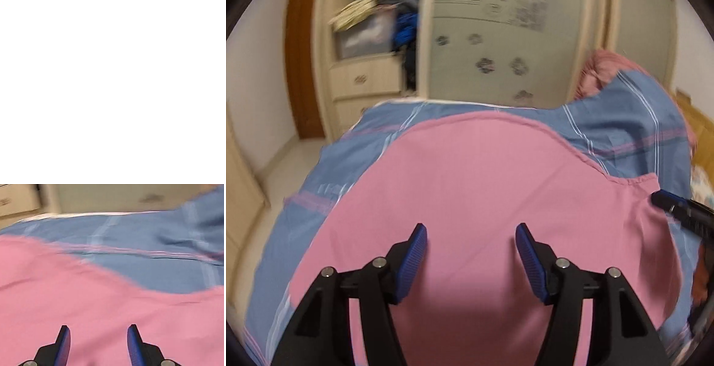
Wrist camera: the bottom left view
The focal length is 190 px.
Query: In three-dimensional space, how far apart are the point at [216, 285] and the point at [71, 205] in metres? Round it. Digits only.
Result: 0.78
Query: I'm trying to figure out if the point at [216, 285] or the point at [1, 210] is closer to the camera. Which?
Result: point at [216, 285]
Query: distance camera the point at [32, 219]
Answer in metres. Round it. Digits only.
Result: 0.83
